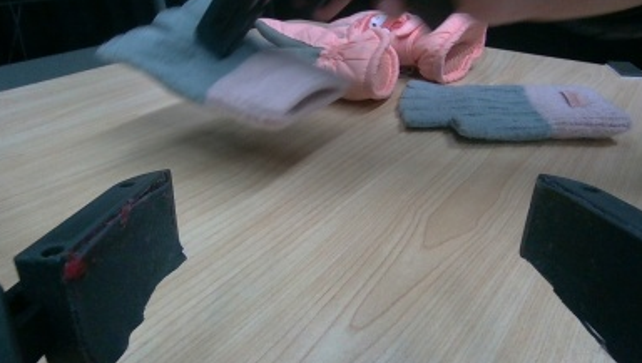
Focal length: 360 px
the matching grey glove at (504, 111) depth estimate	27.8 cm
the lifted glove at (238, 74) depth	22.8 cm
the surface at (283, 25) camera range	37.8 cm
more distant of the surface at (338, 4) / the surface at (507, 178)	the surface at (507, 178)
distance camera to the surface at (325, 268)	17.3 cm
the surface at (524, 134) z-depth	25.7 cm
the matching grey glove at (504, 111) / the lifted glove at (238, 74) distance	20.0 cm
